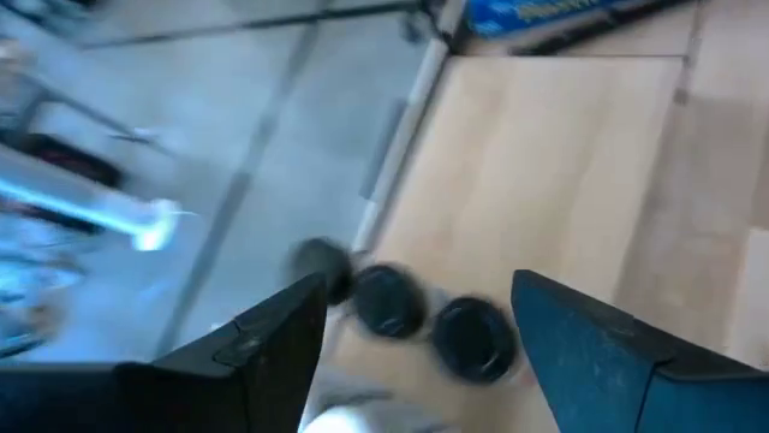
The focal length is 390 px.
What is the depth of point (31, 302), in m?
2.44
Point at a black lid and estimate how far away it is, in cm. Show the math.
Position in the image: (474, 334)
Edges: (443, 308), (506, 371)
Size in the image = √((506 − 443)² + (371 − 308)²) = 89 px
True size ≈ 4.2 cm
Depth = focal length × true size ÷ size in the image = 390 × 4.2 ÷ 89 = 18.4 cm
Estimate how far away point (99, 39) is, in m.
3.82
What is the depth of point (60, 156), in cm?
225.9
